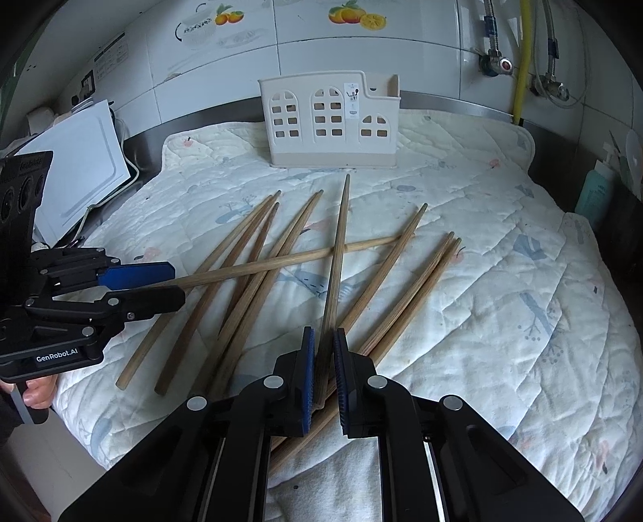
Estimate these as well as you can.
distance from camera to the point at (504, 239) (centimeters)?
around 19.2 cm
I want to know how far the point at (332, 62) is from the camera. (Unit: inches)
around 12.6 in
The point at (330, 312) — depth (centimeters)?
around 14.6 cm
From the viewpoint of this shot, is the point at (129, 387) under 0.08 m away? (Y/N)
N
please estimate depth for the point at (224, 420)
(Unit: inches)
around 2.5 in
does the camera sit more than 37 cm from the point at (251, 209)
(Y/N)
N
